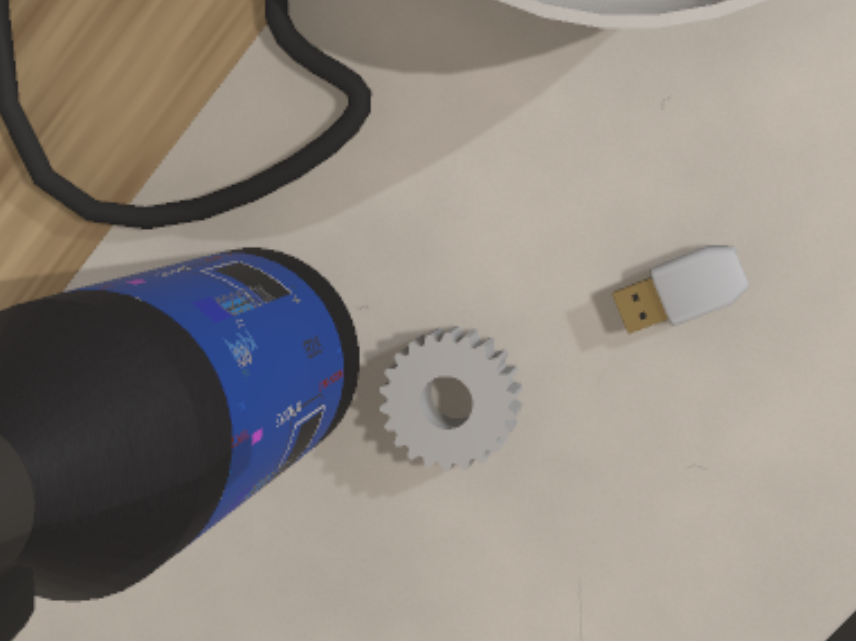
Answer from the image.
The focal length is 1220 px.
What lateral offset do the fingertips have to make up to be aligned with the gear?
Left: 3.5 centimetres.
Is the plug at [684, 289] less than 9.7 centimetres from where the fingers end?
No.
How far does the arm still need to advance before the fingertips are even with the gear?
21.4 centimetres.
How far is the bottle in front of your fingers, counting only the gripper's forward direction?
11.2 centimetres.
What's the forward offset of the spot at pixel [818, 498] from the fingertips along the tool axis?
20.8 centimetres.
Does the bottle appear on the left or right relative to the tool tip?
Left.
